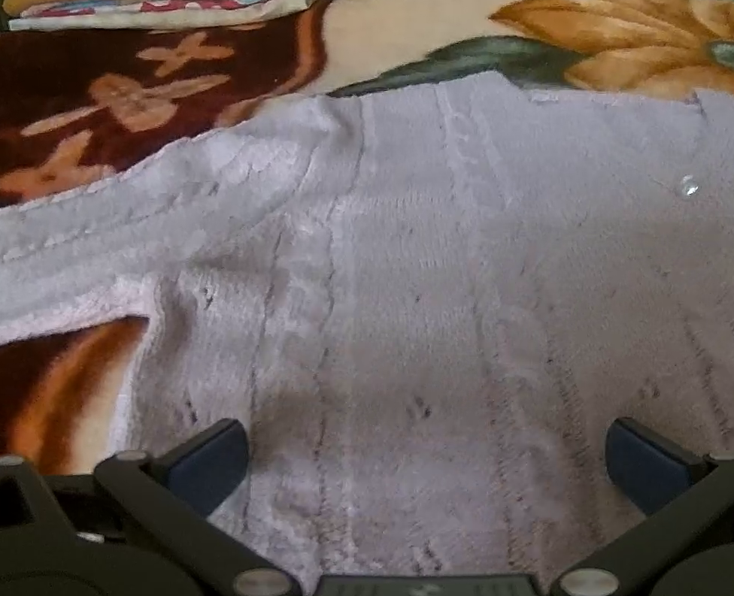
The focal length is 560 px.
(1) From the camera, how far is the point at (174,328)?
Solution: 7.3 in
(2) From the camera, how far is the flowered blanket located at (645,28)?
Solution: 19.2 in
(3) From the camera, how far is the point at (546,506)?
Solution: 5.2 in
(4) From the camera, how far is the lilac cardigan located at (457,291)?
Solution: 7.8 in
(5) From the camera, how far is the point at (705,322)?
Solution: 6.7 in
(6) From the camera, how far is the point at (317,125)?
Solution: 12.1 in
